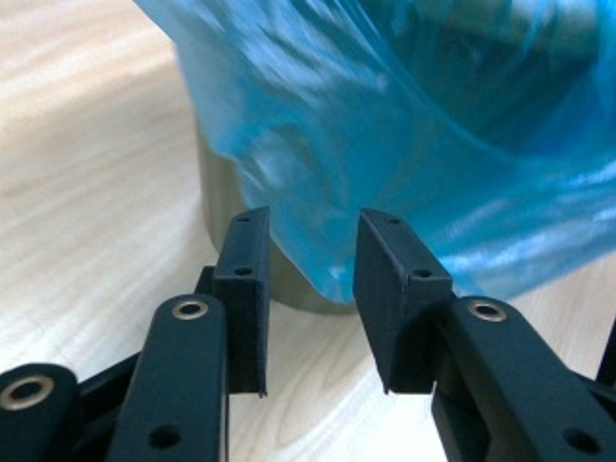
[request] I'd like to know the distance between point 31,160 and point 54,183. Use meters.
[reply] Approx. 0.027 m
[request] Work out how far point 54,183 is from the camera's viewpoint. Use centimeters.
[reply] Approx. 26.2 cm
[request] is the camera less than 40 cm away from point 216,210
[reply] Yes
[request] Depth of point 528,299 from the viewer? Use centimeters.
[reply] Approx. 30.1 cm
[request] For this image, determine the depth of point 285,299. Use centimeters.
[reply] Approx. 24.9 cm
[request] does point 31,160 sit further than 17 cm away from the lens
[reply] Yes
